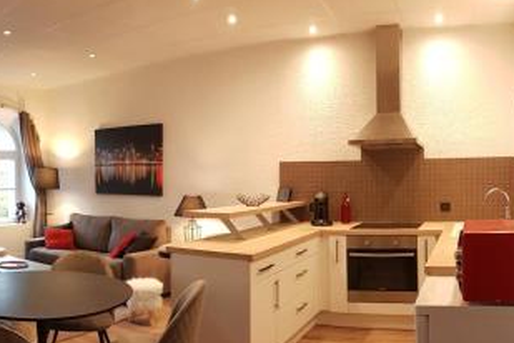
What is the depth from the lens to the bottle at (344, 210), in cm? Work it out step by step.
Edge pixels: (345, 192), (345, 223)
Actual size parallel to the image plane ~ 28.2 cm
Size in the image = 223 - 192 = 31 px
Focal length ~ 610 px
Depth = focal length * actual size / size in the image = 610 * 28.2 / 31 = 554.9 cm
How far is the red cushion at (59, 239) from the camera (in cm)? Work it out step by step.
Edge pixels: (44, 238), (74, 238)
Actual size parallel to the image plane ~ 38.6 cm
Size in the image = 74 - 44 = 30 px
Depth = focal length * actual size / size in the image = 610 * 38.6 / 30 = 784.9 cm
